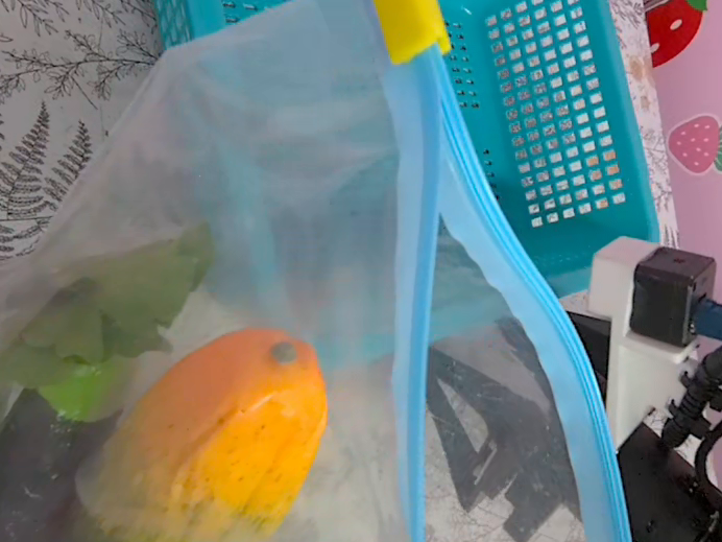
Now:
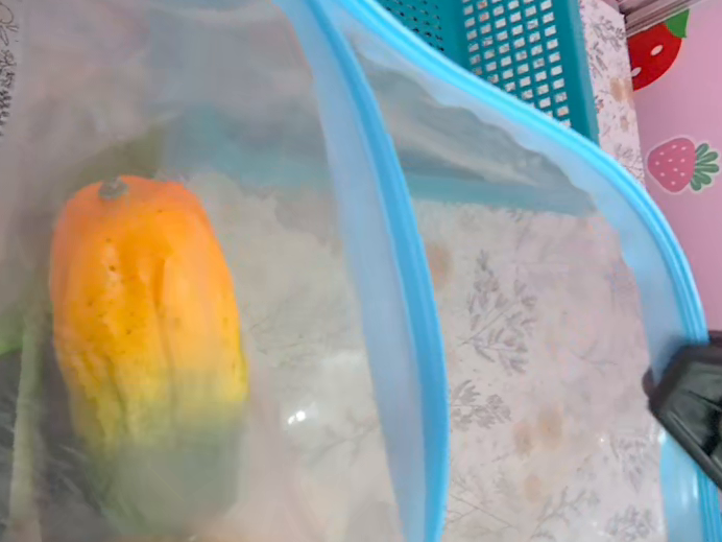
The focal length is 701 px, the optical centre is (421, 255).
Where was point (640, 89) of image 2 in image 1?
[659, 66]
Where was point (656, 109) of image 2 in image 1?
[677, 87]
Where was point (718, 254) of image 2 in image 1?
out of view
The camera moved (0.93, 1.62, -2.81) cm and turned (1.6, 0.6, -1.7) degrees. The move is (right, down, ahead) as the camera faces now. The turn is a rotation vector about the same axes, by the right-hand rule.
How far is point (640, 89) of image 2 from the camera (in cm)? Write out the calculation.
In image 1: (659, 66)
Lens distortion: small, but non-square pixels can throw off triangulation
Depth ≈ 92.9 cm
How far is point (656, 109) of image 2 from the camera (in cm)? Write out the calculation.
In image 1: (677, 87)
Lens distortion: small, but non-square pixels can throw off triangulation
Depth ≈ 90.7 cm
